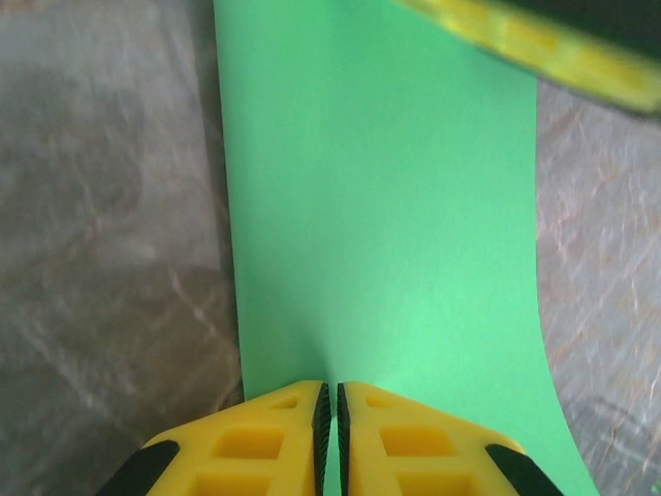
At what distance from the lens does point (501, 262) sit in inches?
4.54

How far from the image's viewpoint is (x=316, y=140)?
0.242ft

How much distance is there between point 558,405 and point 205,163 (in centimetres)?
16.0

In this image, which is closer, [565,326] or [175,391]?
[175,391]

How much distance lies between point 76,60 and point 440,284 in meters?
0.09

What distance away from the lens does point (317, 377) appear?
8.9cm

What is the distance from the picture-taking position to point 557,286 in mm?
147

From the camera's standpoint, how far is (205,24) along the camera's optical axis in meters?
0.07

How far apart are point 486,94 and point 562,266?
0.08m

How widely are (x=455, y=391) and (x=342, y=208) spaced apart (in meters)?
0.07

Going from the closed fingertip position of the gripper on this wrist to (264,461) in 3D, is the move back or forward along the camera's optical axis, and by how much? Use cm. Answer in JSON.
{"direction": "back", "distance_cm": 3.5}

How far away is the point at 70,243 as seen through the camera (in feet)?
0.20

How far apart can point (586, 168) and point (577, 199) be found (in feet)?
0.04

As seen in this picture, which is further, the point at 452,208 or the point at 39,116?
the point at 452,208

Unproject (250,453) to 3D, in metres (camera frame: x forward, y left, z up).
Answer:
(0.071, 0.013, -0.036)

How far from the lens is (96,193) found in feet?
0.20

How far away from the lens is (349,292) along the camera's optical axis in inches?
3.45

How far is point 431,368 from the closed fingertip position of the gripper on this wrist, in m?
0.03

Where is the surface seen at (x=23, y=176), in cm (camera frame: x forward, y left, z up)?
(5.6, 4.2, 1.0)

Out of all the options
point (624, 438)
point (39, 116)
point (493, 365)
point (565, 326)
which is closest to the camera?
point (39, 116)

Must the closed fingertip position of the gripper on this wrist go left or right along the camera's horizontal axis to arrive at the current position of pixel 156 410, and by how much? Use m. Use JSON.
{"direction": "left", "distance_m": 0.032}

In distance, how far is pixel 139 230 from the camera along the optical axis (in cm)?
6.5

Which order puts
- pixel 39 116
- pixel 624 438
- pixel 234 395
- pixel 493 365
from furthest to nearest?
pixel 624 438, pixel 493 365, pixel 234 395, pixel 39 116

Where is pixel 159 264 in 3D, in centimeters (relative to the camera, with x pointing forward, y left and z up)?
(6.8, 2.8, -0.3)

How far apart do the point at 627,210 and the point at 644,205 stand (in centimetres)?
1.7

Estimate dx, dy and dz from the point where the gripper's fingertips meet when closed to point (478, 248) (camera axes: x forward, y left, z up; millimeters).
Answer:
(15, -40, 35)
